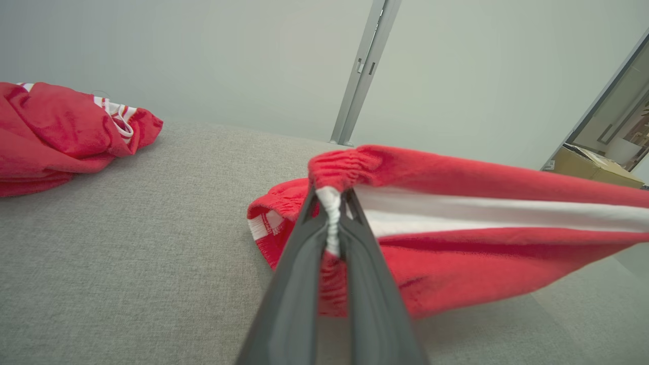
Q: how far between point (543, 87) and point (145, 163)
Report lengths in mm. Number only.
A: 1149
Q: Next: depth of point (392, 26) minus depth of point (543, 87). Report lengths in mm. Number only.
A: -194
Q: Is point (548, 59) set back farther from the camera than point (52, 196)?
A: yes
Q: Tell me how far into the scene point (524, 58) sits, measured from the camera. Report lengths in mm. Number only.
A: 752
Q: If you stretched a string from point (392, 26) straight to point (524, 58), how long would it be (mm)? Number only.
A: 469
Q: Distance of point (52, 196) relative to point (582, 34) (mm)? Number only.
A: 1290
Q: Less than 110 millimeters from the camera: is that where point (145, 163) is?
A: no
